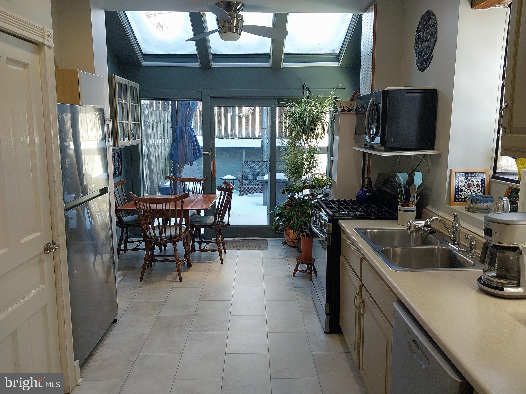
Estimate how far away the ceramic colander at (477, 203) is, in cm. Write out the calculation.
Opposite edges: (465, 199), (493, 201)
Physical size ≈ 17.2 cm
Apparent size = √((493 − 465)² + (201 − 199)²) = 28 px
Focal length ≈ 390 px
Depth = focal length × physical size / apparent size = 390 × 17.2 / 28 = 239.6 cm
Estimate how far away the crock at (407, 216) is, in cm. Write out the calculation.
Opposite edges: (405, 206), (405, 225)
Physical size ≈ 14.0 cm
Apparent size = 225 − 206 = 19 px
Depth = focal length × physical size / apparent size = 390 × 14.0 / 19 = 287.4 cm
